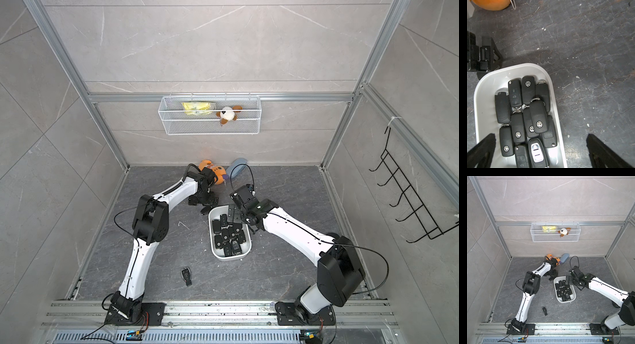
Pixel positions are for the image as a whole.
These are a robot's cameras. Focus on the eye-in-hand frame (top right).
lateral correction for the box @ (483, 92): left
forward distance from the fingertips along the gripper's pointing direction to the box @ (483, 92): 12 cm
